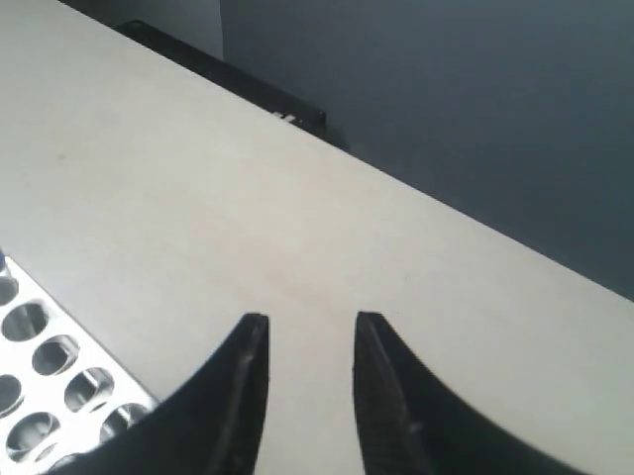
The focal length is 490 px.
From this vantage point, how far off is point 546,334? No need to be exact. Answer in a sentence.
Point 546,334 is at a depth of 36 centimeters.
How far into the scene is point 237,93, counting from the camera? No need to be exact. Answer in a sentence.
Point 237,93 has a depth from the camera of 93 centimeters.
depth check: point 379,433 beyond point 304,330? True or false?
false
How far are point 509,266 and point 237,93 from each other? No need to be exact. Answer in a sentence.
The distance of point 509,266 from point 237,93 is about 67 centimeters.
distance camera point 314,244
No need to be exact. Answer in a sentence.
The distance from the camera to point 314,244 is 40 centimeters.
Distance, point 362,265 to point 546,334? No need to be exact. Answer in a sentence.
In the real scene, point 362,265 and point 546,334 are separated by 14 centimeters, point to point.
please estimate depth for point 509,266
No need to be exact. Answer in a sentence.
Looking through the camera, point 509,266 is about 41 centimeters away.
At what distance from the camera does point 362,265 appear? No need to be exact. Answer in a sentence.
Point 362,265 lies at roughly 39 centimeters from the camera.
